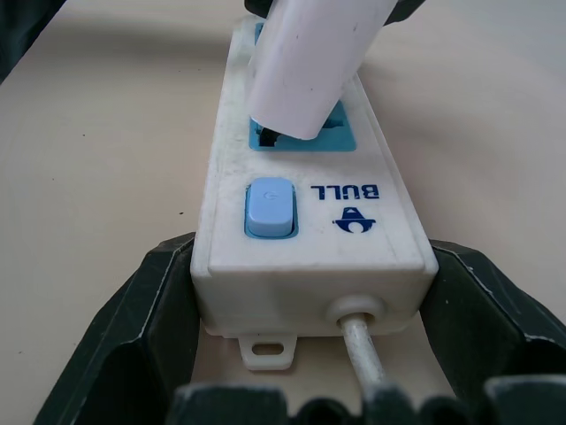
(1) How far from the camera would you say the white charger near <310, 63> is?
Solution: The camera is 3.3 inches from the white charger near <310, 63>.
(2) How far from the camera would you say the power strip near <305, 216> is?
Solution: The camera is 3.4 inches from the power strip near <305, 216>.
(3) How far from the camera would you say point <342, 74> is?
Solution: The camera is 3.4 inches from point <342, 74>.
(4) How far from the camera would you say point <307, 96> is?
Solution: The camera is 3.6 inches from point <307, 96>.
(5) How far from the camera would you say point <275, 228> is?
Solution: The camera is 3.2 inches from point <275, 228>.
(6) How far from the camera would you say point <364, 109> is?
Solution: The camera is 4.9 inches from point <364, 109>.
